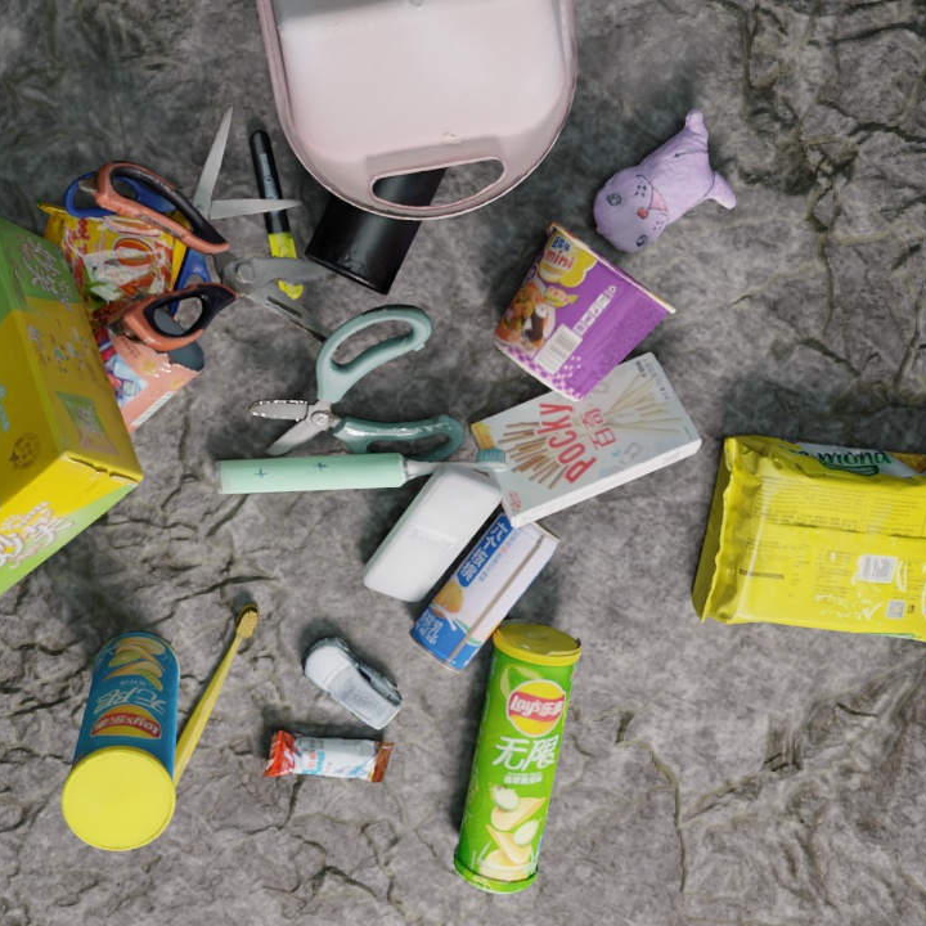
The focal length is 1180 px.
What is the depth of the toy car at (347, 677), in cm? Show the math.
Edge pixels: (310, 647), (394, 717)
Physical size across the line of sight ≈ 8.9 cm
Size in the image = √((394 - 310)² + (717 - 647)²) = 109 px
Distance from the camera = focal length · physical size / size in the image = 1180 · 8.9 / 109 = 96.3 cm
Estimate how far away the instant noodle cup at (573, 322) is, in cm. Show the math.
Edge pixels: (549, 225), (671, 314)
Physical size across the line of sight ≈ 11.2 cm
Size in the image = √((671 - 549)² + (314 - 225)²) = 151 px
Distance from the camera = focal length · physical size / size in the image = 1180 · 11.2 / 151 = 87.5 cm
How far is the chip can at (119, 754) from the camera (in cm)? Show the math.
Edge pixels: (158, 636), (105, 849)
Physical size across the line of sight ≈ 15.8 cm
Size in the image = √((158 - 105)² + (849 - 636)²) = 219 px
Distance from the camera = focal length · physical size / size in the image = 1180 · 15.8 / 219 = 85.1 cm
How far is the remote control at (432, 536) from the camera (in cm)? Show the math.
Edge pixels: (479, 472), (382, 594)
Physical size across the line of sight ≈ 12.1 cm
Size in the image = √((479 - 382)² + (594 - 472)²) = 156 px
Distance from the camera = focal length · physical size / size in the image = 1180 · 12.1 / 156 = 91.5 cm
